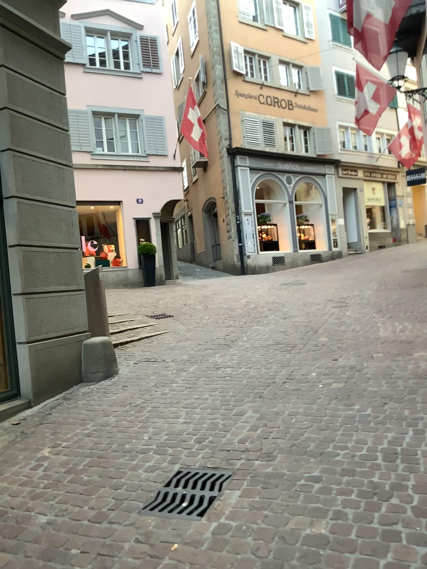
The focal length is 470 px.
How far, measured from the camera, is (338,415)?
337 cm

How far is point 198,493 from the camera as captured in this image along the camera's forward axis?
258 centimetres

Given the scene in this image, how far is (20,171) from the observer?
4707 mm

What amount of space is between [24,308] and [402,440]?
3.53 m

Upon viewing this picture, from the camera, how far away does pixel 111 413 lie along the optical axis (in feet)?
13.3

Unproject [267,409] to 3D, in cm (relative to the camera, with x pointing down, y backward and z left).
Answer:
(103, -372, -43)

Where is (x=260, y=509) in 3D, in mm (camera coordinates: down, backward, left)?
(1147, -2338, -237)

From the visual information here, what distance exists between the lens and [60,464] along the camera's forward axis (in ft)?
10.4

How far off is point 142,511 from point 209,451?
74cm

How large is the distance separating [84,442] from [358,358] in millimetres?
2807

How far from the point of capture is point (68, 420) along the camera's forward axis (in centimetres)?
402

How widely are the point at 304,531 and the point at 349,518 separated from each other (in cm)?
22

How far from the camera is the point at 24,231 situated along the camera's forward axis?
15.3ft

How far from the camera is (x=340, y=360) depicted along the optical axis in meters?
4.83

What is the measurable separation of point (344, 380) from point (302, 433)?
115 centimetres

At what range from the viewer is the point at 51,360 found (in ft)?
16.1

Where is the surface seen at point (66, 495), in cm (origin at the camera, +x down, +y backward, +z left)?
(126, -273, 85)
